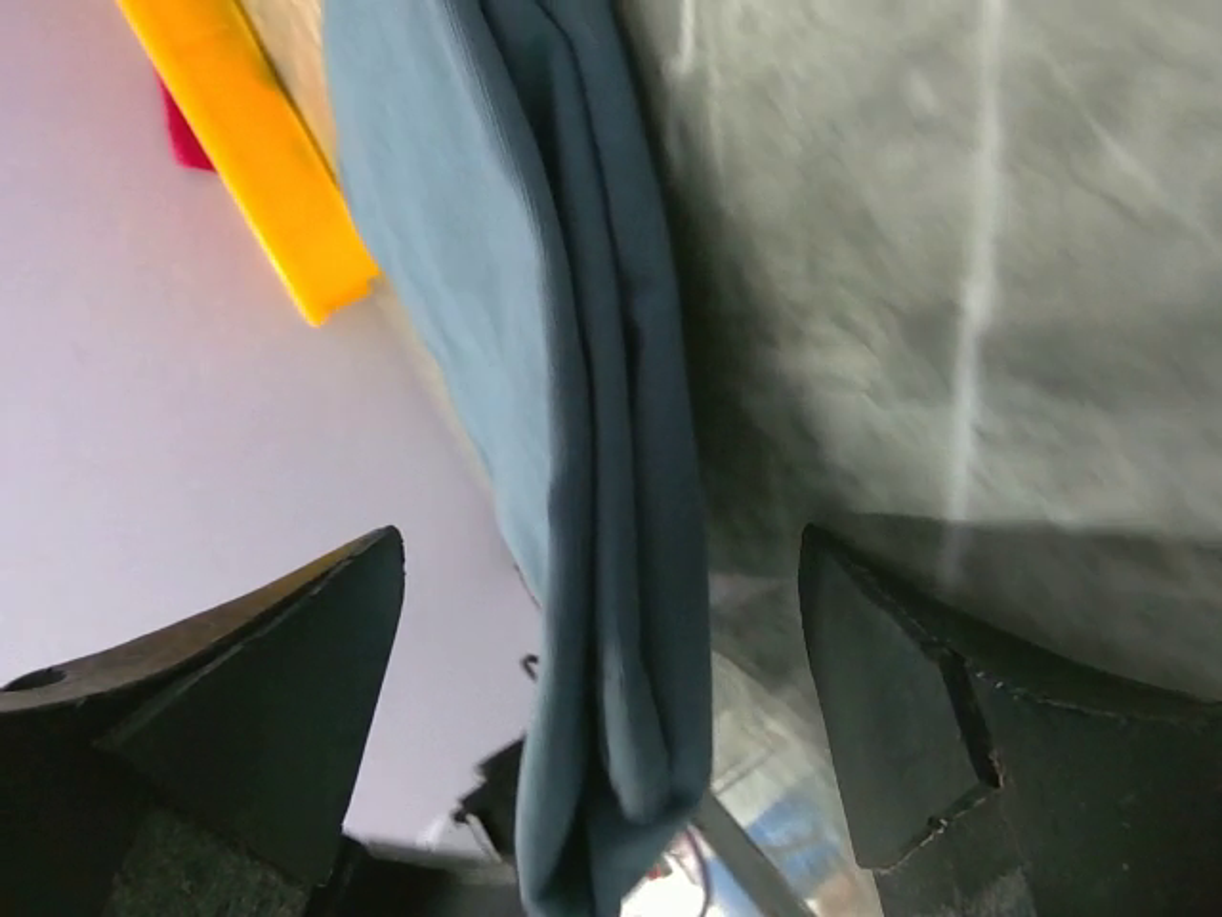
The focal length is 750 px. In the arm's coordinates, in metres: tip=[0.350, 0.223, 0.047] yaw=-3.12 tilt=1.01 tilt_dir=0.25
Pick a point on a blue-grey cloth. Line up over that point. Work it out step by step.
Blue-grey cloth: pixel (499, 176)
Where the gripper would land: (746, 460)
Offset right in the image ≈ -0.039 m
Offset up in the image ≈ 0.059 m
Image right, in the arm's axes = (cos(yaw), sin(yaw)) = (cos(-3.12), sin(-3.12)) = (-1.000, -0.022)
Image up, in the arm's axes = (-sin(yaw), cos(yaw)) = (0.022, -1.000)
Move = offset right × image right + offset up × image up = -0.039 × (-1.000, -0.022) + 0.059 × (0.022, -1.000) = (0.040, -0.058) m
Target = tip + move = (0.350, 0.223) + (0.040, -0.058) = (0.390, 0.165) m
Length of the move = √(0.040² + (-0.058)²) = 0.070 m
Already lined up (within 0.02 m)? 0.070 ≥ 0.02, so no
